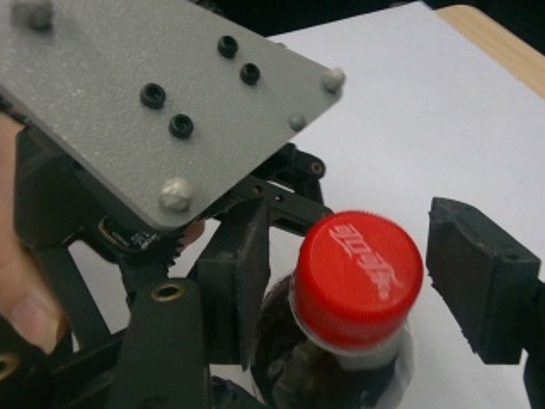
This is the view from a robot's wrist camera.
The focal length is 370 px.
In image terms, the vertical direction the red cap at (358,276) must move to reach the bottle is down.
To sit at the horizontal centre of the frame, the red cap at (358,276) should move left.
